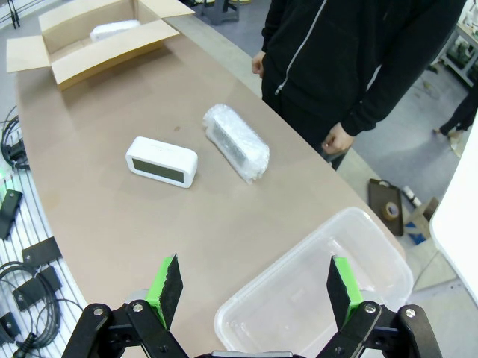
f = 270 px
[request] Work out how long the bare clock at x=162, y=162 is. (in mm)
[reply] 141 millimeters
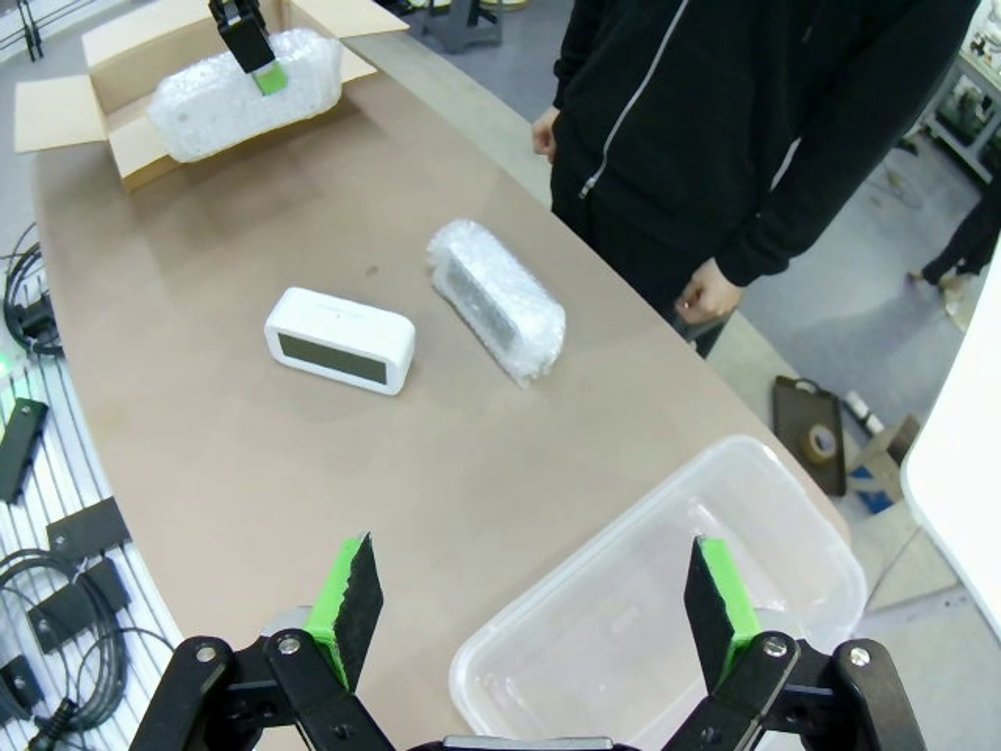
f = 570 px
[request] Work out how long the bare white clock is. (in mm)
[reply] 140 millimeters
